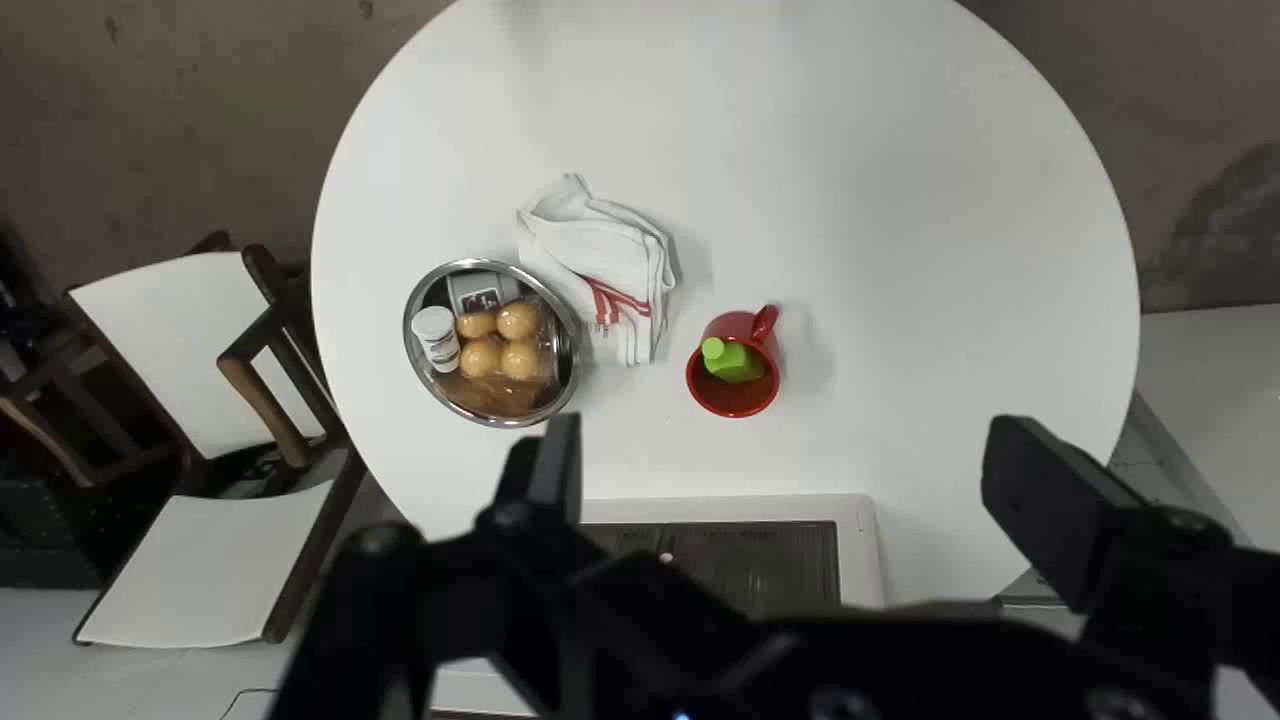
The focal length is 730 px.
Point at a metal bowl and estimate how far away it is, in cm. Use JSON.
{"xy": [566, 343], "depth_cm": 77.6}
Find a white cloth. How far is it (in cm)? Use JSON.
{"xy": [593, 248], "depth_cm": 72.7}
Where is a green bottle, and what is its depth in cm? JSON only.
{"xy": [731, 361], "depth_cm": 73.3}
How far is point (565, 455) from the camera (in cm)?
13.6
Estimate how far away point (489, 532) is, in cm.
11.3
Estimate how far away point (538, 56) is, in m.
0.71
